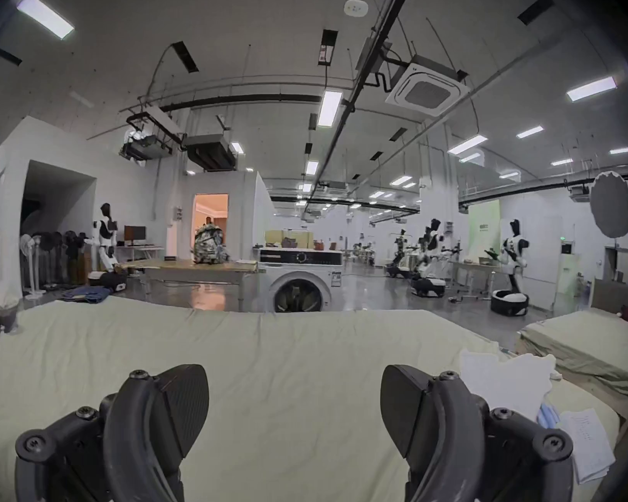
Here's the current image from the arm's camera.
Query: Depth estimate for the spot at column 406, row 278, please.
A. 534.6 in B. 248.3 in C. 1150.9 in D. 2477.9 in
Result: B.
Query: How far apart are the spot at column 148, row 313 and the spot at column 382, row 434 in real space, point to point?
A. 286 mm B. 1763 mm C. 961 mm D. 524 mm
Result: C.
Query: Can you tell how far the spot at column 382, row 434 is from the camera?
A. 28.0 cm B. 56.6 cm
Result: A.
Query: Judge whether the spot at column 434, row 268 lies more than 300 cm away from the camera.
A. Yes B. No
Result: A.
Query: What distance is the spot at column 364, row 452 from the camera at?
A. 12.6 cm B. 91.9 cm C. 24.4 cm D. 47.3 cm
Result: C.
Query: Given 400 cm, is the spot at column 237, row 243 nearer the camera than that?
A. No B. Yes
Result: A.
